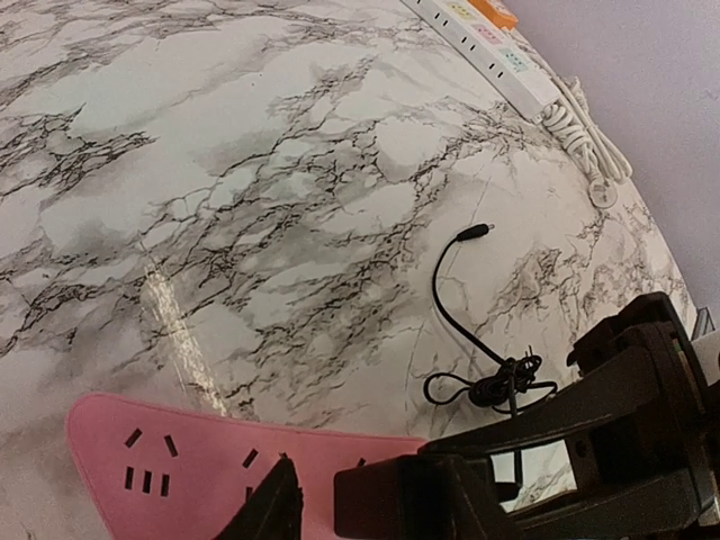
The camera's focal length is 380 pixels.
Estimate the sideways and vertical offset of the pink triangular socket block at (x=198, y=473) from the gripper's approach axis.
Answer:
left: 61mm; down: 23mm
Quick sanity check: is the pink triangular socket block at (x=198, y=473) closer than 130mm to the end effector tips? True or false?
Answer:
true
